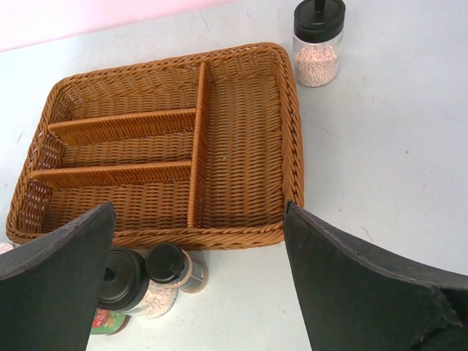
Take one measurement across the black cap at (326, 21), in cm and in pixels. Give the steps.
Physical span ≈ 6.0 cm
Edge pixels: (294, 21), (344, 21)
Span in pixels = 344 − 294 = 50 px
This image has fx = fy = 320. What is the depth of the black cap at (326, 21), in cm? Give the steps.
Depth = focal length × physical span / span in pixels = 320 × 6.0 / 50 = 38.4 cm
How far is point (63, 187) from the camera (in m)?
0.50
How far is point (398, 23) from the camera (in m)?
0.49
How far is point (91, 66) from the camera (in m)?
0.64
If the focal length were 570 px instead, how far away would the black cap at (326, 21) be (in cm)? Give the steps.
Depth = focal length × physical span / span in pixels = 570 × 6.0 / 50 = 68.4 cm
